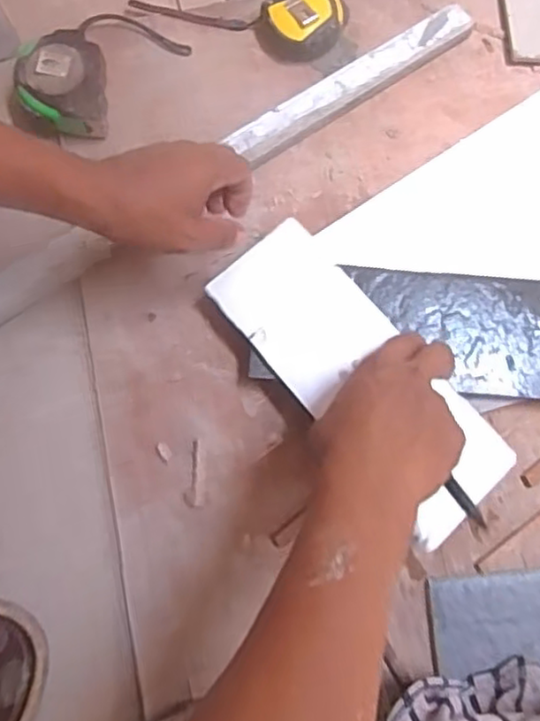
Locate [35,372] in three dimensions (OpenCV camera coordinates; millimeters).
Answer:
(-188, 3, 561)

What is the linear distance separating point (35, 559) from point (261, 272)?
26.8cm

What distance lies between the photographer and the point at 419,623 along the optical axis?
54.8 centimetres

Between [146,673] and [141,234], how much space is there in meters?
0.307

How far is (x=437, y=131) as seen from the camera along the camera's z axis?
1.911 feet

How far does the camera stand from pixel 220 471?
55.1 centimetres

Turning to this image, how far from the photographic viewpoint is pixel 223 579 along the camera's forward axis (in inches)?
21.28

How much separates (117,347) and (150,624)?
19.8cm

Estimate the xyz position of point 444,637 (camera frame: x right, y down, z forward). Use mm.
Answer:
(126, 185, 533)

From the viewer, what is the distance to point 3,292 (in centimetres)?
54.6

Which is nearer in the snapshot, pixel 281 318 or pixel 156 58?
pixel 281 318

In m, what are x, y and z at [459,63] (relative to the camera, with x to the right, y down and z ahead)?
(0.187, -0.291, 0.594)

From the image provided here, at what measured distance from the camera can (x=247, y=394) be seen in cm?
55.8

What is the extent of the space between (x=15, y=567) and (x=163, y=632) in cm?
12.0

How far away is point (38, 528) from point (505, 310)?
397 mm

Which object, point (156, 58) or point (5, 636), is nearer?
point (5, 636)

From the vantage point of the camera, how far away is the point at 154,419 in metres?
0.556

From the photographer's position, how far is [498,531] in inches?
21.49

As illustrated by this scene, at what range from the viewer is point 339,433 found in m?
0.419

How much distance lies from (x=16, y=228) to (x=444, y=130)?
410mm

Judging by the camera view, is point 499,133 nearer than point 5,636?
No
